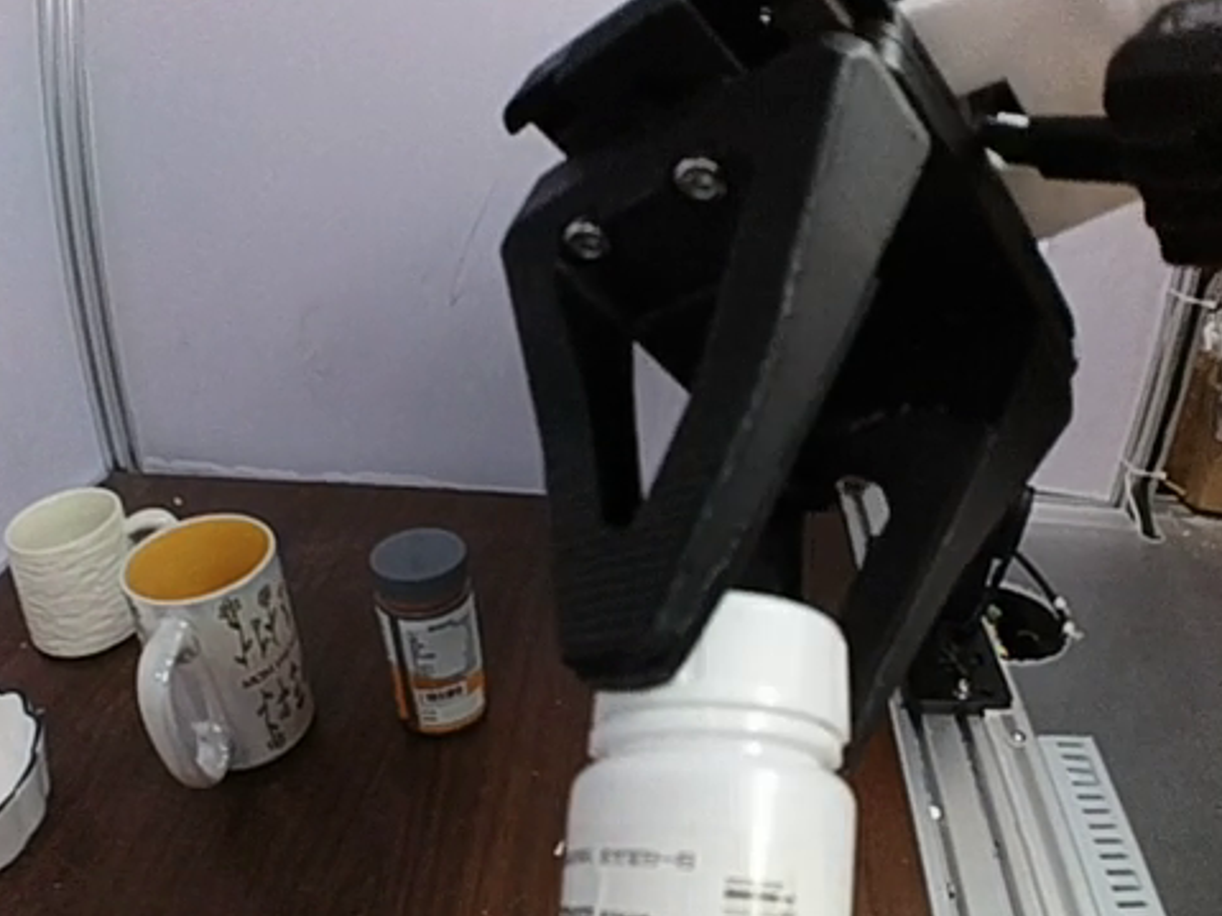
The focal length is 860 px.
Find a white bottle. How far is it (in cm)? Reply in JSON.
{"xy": [707, 840], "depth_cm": 7.9}
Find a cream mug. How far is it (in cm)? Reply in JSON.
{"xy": [228, 702], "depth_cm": 39.8}
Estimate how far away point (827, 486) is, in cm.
14.9
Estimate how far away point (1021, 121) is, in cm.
11.5
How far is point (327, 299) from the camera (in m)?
0.703
